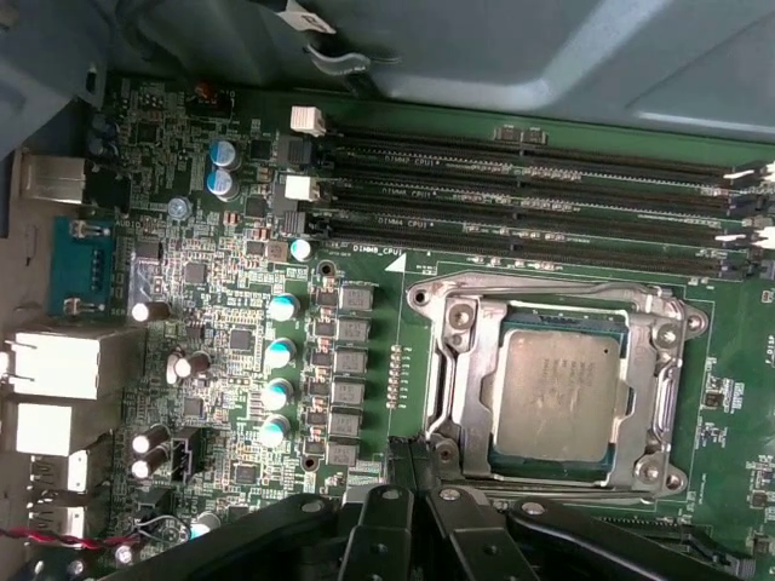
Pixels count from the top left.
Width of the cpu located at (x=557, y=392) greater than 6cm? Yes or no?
No
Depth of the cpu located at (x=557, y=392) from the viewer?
Approx. 15.8cm
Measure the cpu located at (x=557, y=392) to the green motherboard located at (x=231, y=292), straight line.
Approx. 11.4cm
